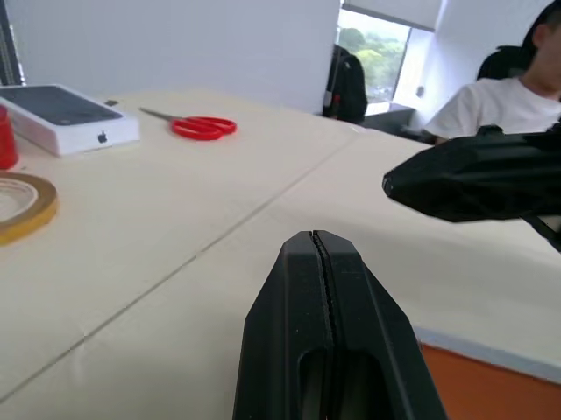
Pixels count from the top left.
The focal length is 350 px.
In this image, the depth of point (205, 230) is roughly 26.9 centimeters.
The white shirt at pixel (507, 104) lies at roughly 94.6 centimeters from the camera.
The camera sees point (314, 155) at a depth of 46.2 centimeters.
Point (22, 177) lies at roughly 28.2 centimeters from the camera.
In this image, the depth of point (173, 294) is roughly 20.5 centimeters.
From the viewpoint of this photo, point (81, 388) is 14.9 centimeters away.
